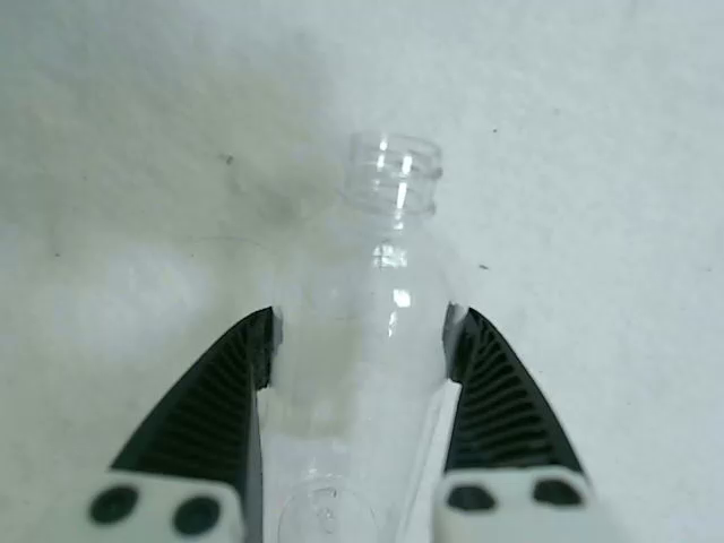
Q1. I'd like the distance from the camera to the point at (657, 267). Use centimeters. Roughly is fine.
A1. 16

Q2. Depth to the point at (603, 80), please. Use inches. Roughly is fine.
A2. 6

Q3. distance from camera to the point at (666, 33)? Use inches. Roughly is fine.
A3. 5

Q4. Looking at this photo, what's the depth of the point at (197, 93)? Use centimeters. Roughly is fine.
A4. 13

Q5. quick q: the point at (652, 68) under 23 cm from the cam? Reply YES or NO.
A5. YES.

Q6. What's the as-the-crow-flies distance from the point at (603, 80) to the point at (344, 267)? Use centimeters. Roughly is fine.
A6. 9

